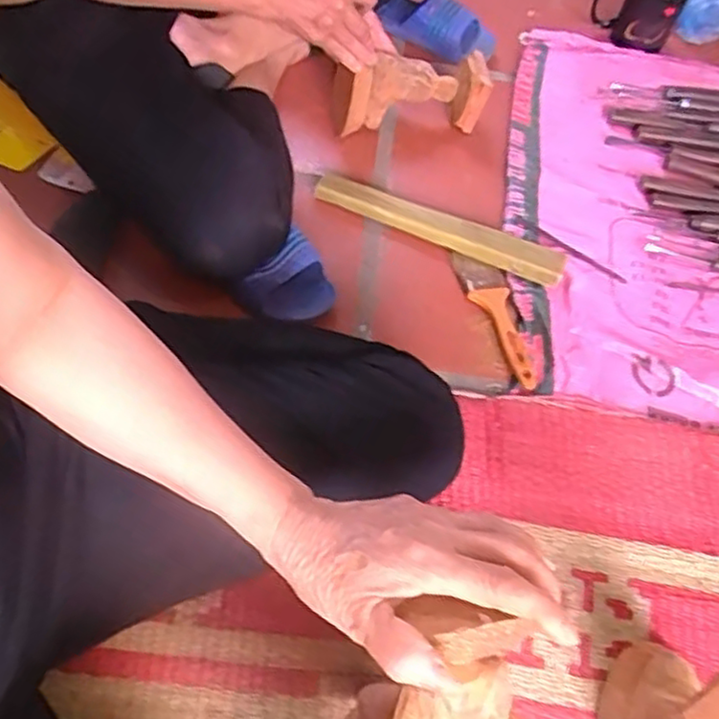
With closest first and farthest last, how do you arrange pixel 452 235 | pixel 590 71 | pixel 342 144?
pixel 452 235 < pixel 342 144 < pixel 590 71

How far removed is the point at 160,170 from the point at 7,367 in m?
0.32

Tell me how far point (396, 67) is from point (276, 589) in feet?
1.96

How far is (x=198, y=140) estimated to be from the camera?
1.944 feet

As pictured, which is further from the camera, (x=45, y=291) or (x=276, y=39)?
(x=276, y=39)

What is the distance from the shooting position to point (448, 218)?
0.74m

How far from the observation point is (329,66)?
84.5 centimetres

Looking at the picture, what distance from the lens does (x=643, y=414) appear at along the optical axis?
64.8 centimetres

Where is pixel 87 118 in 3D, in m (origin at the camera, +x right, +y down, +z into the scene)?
(-0.268, -0.237, 0.640)

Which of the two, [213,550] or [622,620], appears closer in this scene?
[213,550]

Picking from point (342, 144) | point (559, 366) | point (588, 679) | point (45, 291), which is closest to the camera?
point (45, 291)

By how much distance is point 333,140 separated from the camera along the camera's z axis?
827mm

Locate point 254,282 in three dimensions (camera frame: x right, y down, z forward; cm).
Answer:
(-10.6, -7.7, 66.4)

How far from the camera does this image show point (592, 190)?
0.81 meters

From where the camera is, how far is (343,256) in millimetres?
748

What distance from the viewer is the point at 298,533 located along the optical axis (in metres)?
0.37

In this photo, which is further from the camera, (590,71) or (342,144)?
(590,71)

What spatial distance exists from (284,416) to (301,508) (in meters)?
0.10

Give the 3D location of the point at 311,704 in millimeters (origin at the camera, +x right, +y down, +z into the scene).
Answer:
(-36, 250, 494)

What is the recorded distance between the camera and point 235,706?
1.596 ft

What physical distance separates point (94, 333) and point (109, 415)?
0.05 metres

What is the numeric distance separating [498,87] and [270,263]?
445 millimetres

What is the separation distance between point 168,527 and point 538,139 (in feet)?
2.15
